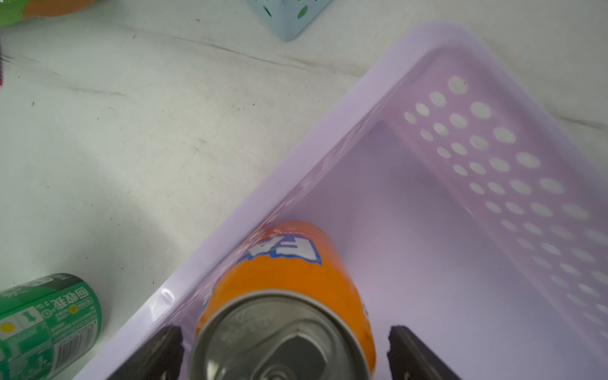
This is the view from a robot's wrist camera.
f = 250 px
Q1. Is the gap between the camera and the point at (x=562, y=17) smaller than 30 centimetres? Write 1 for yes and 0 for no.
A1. 1

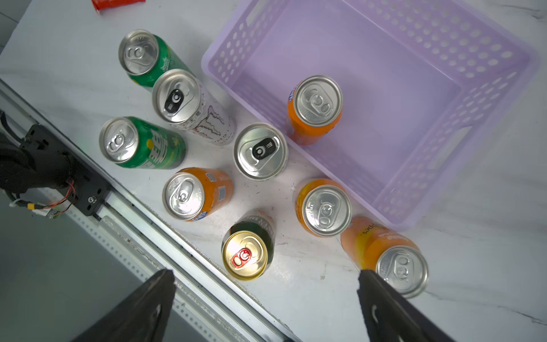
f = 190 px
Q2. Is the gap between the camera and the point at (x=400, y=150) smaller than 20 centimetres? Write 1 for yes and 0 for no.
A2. 0

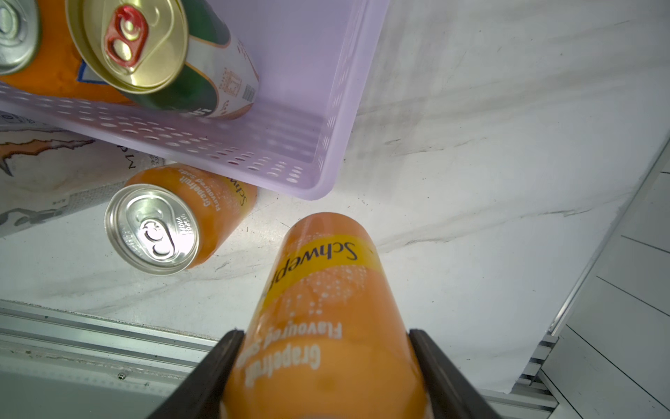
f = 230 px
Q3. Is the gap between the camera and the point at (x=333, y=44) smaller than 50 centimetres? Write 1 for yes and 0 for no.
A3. 1

